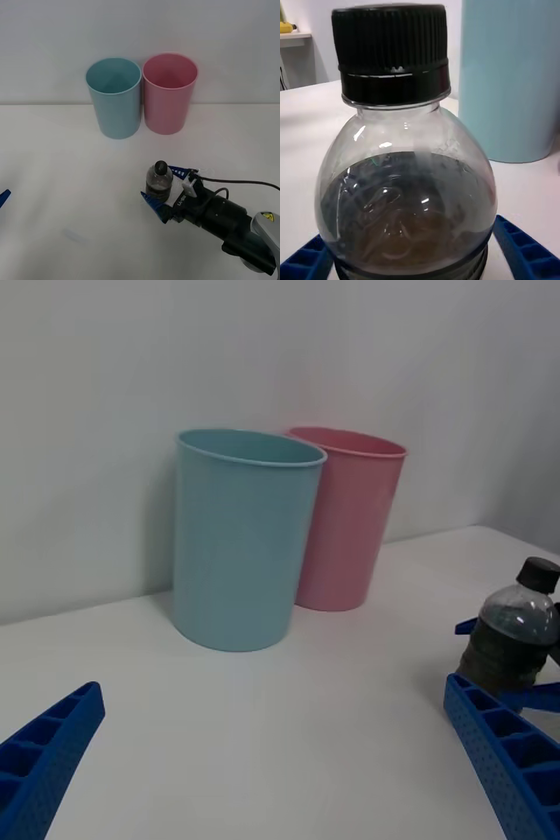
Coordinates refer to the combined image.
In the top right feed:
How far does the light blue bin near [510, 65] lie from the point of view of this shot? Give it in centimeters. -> That's 26.6 centimeters.
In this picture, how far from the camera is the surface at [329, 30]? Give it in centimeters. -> Approximately 111.0 centimeters.
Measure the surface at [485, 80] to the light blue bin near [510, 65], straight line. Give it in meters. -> Approximately 0.035 meters.
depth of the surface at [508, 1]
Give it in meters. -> 0.242 meters or so.
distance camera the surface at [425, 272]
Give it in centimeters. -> It's about 7.7 centimeters away.
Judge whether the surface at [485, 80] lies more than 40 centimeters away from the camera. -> No.
